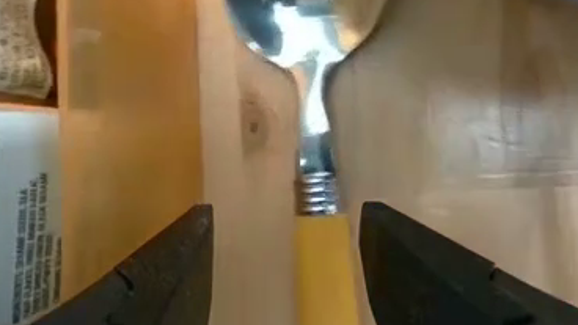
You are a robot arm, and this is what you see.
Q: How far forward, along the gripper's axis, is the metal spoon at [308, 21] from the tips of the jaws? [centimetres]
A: 2.8cm
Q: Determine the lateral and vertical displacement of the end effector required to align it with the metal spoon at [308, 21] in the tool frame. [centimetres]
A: 0.6cm to the right, 3.9cm up
